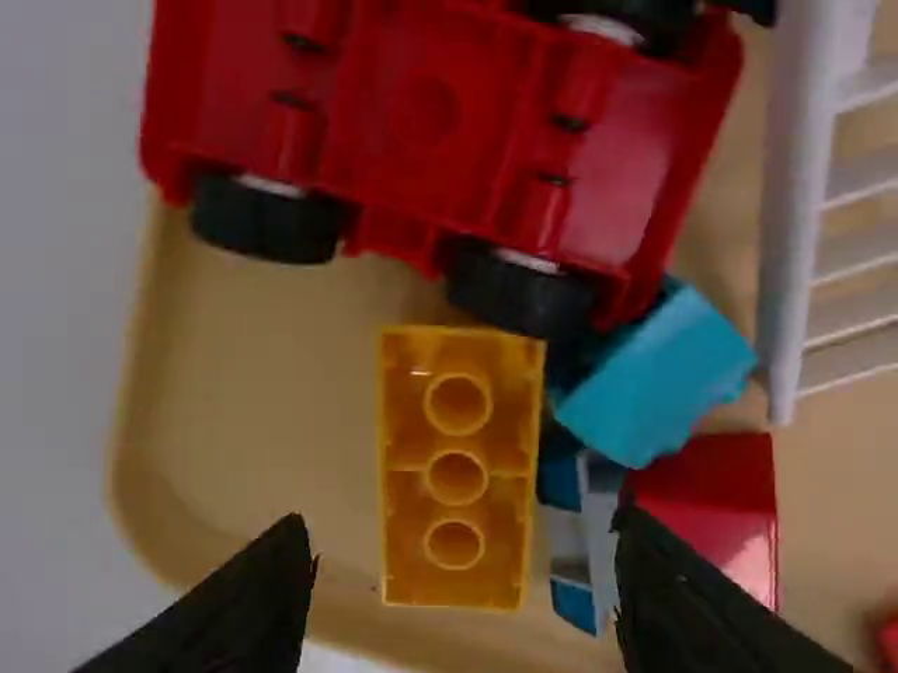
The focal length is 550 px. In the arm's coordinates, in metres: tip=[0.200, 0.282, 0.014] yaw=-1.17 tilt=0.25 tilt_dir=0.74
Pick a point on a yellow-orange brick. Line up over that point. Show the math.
Yellow-orange brick: pixel (456, 467)
Where the gripper would land: (471, 486)
Error right in the picture ≈ -0.004 m
Error up in the picture ≈ 0.003 m
Picture right, in the arm's axes = (cos(yaw), sin(yaw)) = (cos(-1.17), sin(-1.17)) = (0.390, -0.921)
Picture up, in the arm's axes = (-sin(yaw), cos(yaw)) = (0.921, 0.390)
Move = error right * picture right + error up * picture up = -0.004 * (0.390, -0.921) + 0.003 * (0.921, 0.390) = (0.001, 0.005) m
New position = tip + move = (0.200, 0.282) + (0.001, 0.005) = (0.201, 0.287) m
Length of the move = sqrt(0.001^2 + 0.005^2) = 0.005 m
Lined up before moving (within 0.02 m)? 0.005 < 0.02, so yes
